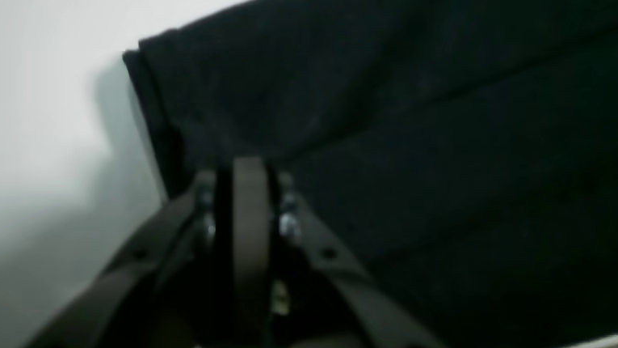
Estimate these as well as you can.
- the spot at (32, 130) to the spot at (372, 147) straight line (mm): 162
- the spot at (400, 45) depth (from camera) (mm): 201
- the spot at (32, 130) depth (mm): 198
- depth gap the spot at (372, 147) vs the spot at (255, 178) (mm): 94
